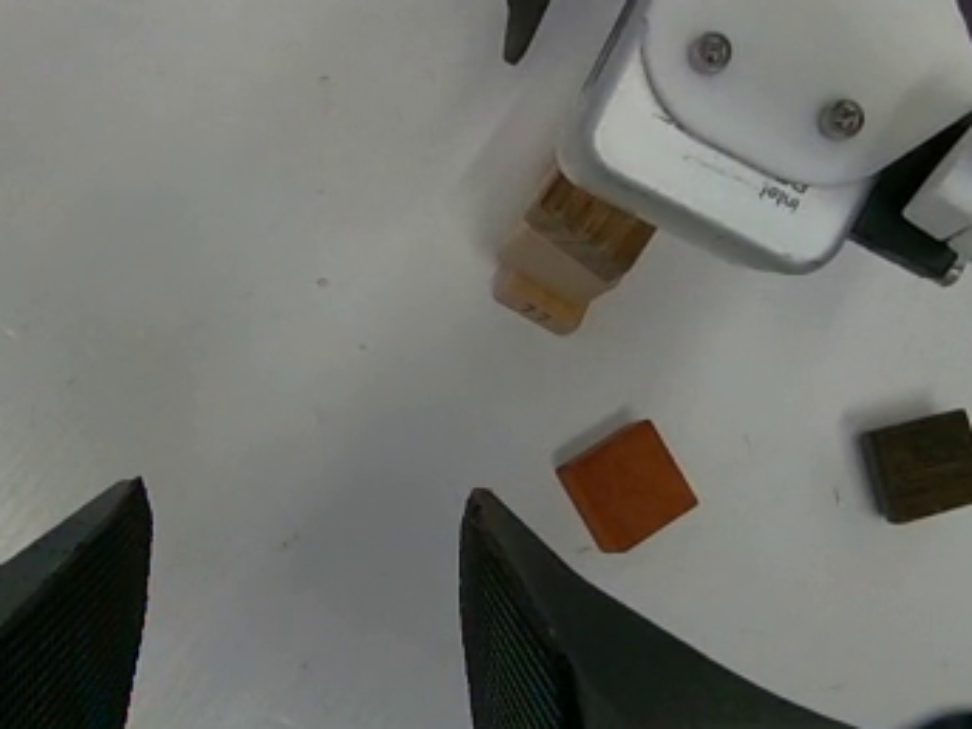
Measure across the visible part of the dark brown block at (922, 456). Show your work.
Real span ≈ 2.9 cm
Endpoints: (914, 421), (937, 514)
Apparent span = √((937 − 914)² + (514 − 421)²) = 96 px
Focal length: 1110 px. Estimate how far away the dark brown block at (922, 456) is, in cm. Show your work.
Distance = focal length × real span / apparent span = 1110 × 2.9 / 96 = 33.5 cm
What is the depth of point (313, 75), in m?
0.342
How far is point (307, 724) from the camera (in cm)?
31.0
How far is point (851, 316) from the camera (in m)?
0.365
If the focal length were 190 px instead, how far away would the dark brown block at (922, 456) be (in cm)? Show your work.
Distance = focal length × real span / apparent span = 190 × 2.9 / 96 = 5.7 cm
